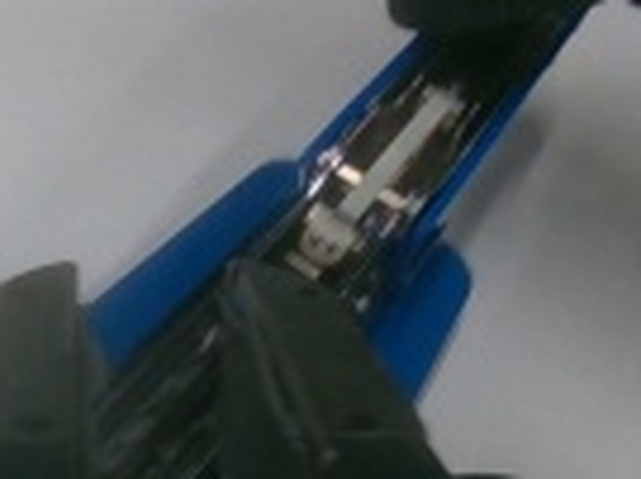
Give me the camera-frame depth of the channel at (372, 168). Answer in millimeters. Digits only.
191

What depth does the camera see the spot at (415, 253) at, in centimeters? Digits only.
19.6

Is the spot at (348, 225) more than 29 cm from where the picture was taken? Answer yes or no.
no

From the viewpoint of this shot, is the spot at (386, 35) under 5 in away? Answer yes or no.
no

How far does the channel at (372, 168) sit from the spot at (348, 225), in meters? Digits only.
0.016

